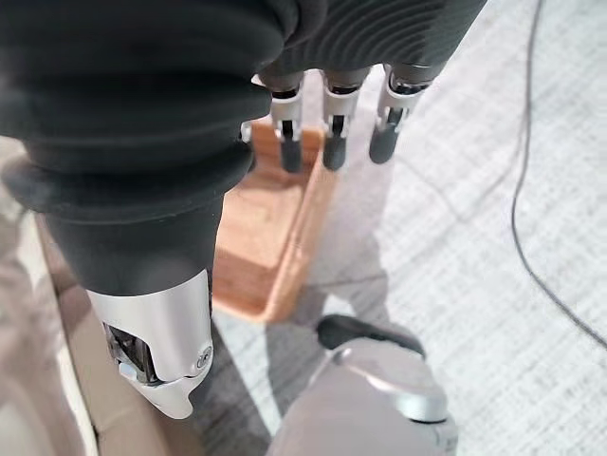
Checking the spot at column 375, row 272 against the spot at column 169, row 283, the farther from the camera turns out to be the spot at column 375, row 272.
The camera depth at the spot at column 260, row 163 is 22.2 inches.
The actual distance between the spot at column 375, row 272 and the spot at column 468, row 85 is close to 17.0 inches.
The straight-line distance between the spot at column 169, row 283 and the spot at column 260, row 163 is 20.7 inches.
The direct distance between the spot at column 518, row 211 and the spot at column 384, row 320 works out to 12.3 inches.
The spot at column 518, row 211 is at a depth of 21.8 inches.
